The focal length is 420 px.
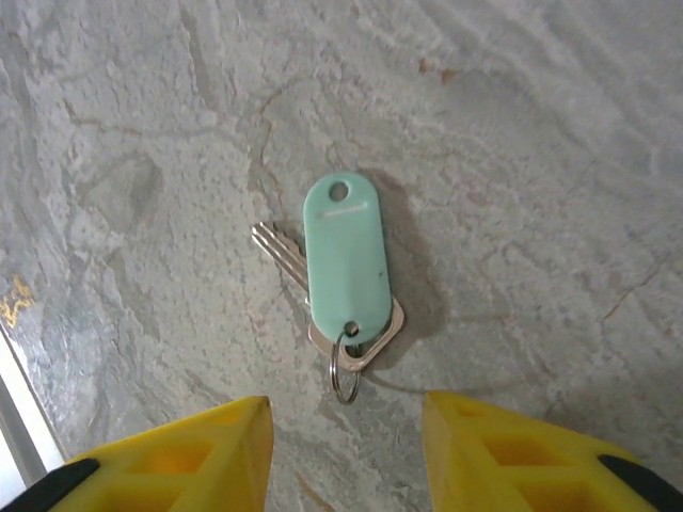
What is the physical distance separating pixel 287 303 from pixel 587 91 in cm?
9.7

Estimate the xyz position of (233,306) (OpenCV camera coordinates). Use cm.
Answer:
(-3.3, 1.5, 12.6)

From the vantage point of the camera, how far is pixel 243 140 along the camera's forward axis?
135 millimetres

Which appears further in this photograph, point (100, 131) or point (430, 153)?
point (100, 131)

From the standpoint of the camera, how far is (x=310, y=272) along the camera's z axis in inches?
4.63

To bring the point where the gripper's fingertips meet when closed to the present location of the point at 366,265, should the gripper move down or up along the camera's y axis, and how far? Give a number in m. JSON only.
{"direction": "up", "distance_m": 0.033}

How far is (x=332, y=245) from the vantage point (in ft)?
0.385

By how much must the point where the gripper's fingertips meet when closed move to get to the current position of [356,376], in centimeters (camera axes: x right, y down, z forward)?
(0.3, -0.4, 1.7)

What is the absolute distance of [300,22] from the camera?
0.136 metres

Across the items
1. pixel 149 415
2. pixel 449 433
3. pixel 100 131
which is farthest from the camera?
pixel 100 131

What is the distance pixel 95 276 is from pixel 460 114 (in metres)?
0.132

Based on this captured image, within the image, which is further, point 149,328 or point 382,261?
point 149,328

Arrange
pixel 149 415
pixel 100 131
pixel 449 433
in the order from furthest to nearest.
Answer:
pixel 100 131 > pixel 149 415 > pixel 449 433

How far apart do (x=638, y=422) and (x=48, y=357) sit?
0.178 metres

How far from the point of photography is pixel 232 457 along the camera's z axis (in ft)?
0.217

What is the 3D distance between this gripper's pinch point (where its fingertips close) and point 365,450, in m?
0.020

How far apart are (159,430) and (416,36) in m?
0.120

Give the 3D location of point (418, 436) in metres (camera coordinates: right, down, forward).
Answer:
(0.019, 0.045, 0.103)

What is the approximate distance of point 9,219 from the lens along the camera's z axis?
0.165m

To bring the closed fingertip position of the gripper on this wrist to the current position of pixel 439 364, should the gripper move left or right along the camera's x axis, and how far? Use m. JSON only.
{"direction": "right", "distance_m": 0.023}

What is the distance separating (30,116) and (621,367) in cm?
22.4

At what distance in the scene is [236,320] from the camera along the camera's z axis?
0.125m

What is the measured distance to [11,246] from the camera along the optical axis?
0.531 feet

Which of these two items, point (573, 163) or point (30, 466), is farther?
point (30, 466)

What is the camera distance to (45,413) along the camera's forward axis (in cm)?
14.3

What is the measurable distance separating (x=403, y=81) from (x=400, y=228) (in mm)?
44

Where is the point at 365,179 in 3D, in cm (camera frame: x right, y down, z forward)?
(0.6, -2.2, 11.7)
